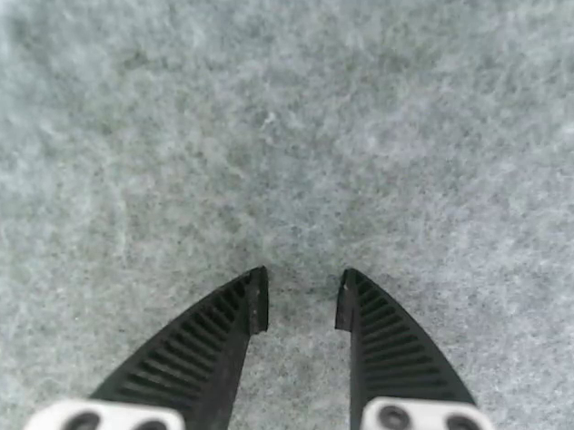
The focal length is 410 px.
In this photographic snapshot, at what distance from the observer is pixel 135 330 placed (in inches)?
4.59

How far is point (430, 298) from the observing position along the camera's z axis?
0.117 m

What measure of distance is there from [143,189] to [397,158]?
0.065 m

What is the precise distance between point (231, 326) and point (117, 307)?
0.128 ft

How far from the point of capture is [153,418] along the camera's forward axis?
68 millimetres

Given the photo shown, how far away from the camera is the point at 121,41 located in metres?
0.095

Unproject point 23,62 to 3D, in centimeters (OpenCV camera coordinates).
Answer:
(-6.2, -3.6, 9.6)

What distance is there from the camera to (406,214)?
0.109 meters

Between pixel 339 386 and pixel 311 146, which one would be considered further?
pixel 339 386

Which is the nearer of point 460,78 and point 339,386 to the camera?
point 460,78

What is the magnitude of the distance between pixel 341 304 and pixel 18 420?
102 millimetres

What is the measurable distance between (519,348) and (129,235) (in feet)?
0.379

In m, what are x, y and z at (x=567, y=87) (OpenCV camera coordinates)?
(0.070, -0.032, 0.103)

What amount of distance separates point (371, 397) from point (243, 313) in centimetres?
3.5

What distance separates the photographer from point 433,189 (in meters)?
0.107

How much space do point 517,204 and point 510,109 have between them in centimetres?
2.5

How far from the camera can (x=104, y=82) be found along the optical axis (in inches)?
3.84

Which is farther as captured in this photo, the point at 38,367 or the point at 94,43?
the point at 38,367

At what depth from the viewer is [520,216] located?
111 mm

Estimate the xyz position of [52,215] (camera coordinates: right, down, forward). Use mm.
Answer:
(-61, 0, 107)

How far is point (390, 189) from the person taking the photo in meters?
0.107
